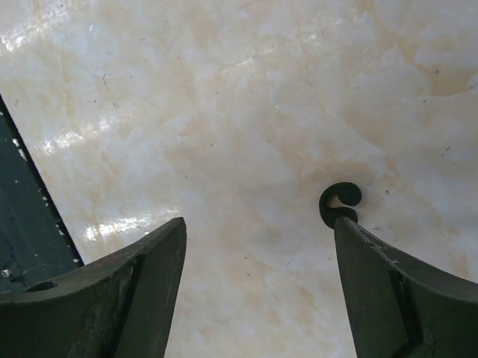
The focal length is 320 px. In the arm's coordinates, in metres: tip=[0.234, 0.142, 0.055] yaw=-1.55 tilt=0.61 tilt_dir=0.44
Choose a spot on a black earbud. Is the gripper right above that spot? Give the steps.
Black earbud: at (344, 190)
Spot straight below the gripper: (282, 193)
Offset right in the picture ≈ 0.035 m
Offset up in the picture ≈ 0.007 m
Picture right, in the arm's axes = (cos(yaw), sin(yaw)) = (cos(-1.55), sin(-1.55)) = (0.021, -1.000)
Picture up, in the arm's axes = (-sin(yaw), cos(yaw)) = (1.000, 0.021)
Move = offset right × picture right + offset up × picture up = 0.035 × (0.021, -1.000) + 0.007 × (1.000, 0.021) = (0.008, -0.035) m
Goal = tip + move = (0.234, 0.142) + (0.008, -0.035) = (0.242, 0.107) m
Length of the move = √(0.008² + (-0.035)²) = 0.036 m
Lined up (within 0.02 m)? 0.036 ≥ 0.02, so no
